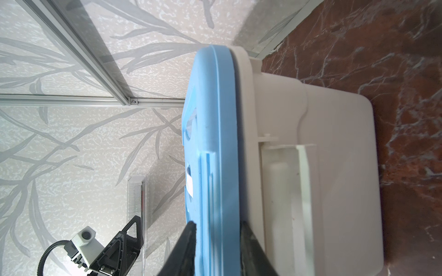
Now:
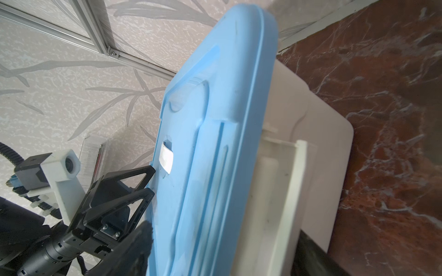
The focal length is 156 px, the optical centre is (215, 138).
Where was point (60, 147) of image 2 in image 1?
[111, 193]
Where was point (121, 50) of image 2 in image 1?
[138, 97]
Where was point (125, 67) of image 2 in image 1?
[145, 109]
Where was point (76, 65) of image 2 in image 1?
[108, 122]
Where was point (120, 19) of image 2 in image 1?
[132, 74]
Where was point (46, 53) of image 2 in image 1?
[85, 120]
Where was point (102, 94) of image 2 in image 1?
[132, 138]
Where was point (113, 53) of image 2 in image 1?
[133, 102]
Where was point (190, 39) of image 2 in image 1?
[191, 67]
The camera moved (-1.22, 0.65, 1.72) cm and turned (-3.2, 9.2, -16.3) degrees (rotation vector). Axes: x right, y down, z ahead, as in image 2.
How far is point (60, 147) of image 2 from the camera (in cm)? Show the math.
Match in image 1: (111, 193)
Lens distortion: small
Corrected for the turn = (111, 193) rotated by (3.2, -9.2, 16.3) degrees = (60, 152)
Shift in y = 152 - 147 = 5 px, too small to triangulate
Depth by eye: about 56.7 cm
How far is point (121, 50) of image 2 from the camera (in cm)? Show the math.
Match in image 1: (138, 97)
Lens distortion: small, but non-square pixels can throw off triangulation
Depth by eye: about 58.4 cm
